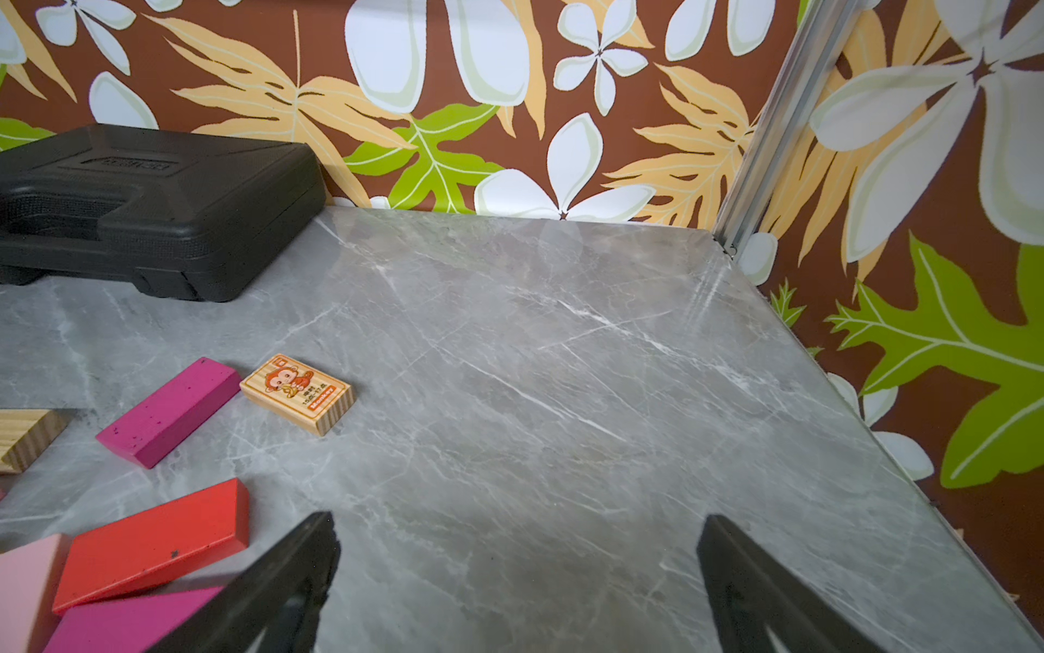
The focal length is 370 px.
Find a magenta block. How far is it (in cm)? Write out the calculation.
Location: (169, 412)
Edges: (155, 392), (190, 433)
Size in the image = √((190 - 155)² + (433 - 392)²) = 54 px
True size ≈ 3.2 cm
Distance from the camera = focal length × true size / size in the image = 370 × 3.2 / 54 = 21.9 cm
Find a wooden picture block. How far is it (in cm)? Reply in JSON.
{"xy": [298, 393], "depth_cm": 22.1}
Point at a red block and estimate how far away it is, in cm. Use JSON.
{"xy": [153, 543], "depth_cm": 16.0}
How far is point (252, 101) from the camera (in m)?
0.399
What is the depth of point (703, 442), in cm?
23.7
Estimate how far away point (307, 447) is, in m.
0.213
